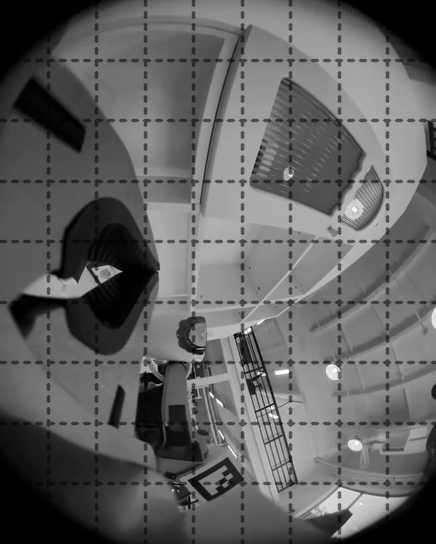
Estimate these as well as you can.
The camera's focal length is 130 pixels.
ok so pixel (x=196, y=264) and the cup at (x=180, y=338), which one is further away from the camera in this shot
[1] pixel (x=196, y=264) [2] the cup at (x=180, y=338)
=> [1]
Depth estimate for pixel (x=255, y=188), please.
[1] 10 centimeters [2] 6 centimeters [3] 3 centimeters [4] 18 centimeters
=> [4]
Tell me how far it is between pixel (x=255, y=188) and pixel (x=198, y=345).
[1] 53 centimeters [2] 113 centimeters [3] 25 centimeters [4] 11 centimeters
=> [3]
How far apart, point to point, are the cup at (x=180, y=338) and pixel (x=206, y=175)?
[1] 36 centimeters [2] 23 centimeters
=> [2]
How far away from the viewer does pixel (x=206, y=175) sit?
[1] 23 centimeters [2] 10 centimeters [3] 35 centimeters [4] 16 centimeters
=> [4]
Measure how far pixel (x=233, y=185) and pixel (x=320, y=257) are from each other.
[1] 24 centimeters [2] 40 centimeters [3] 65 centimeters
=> [3]
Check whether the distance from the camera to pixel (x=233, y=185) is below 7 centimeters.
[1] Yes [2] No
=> [2]
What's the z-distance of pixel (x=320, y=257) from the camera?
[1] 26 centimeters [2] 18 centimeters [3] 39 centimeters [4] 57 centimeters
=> [4]
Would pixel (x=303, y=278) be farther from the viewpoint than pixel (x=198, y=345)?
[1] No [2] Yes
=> [2]
